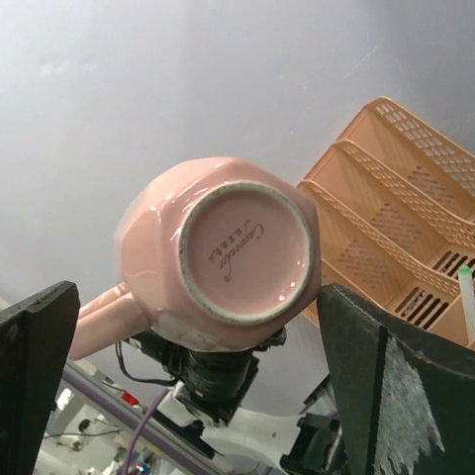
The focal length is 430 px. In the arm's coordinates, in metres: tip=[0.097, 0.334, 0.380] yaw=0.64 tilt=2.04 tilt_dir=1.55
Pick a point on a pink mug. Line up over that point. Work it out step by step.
Pink mug: at (219, 233)
Where the gripper would land: (195, 292)
Error right in the picture ≈ 0.022 m
Error up in the picture ≈ -0.010 m (measured parallel to the ground, though from here the point appears above the landing spot)
Picture right, in the arm's axes = (cos(yaw), sin(yaw)) = (cos(0.64), sin(0.64)) = (0.802, 0.597)
Picture up, in the arm's axes = (-sin(yaw), cos(yaw)) = (-0.597, 0.802)
Move = error right × picture right + error up × picture up = 0.022 × (0.802, 0.597) + (-0.010) × (-0.597, 0.802) = (0.024, 0.005) m
New position = tip + move = (0.097, 0.334) + (0.024, 0.005) = (0.121, 0.339) m
Distance to move = √(0.024² + 0.005²) = 0.025 m
Lined up already (within 0.02 m)? 0.025 ≥ 0.02, so no
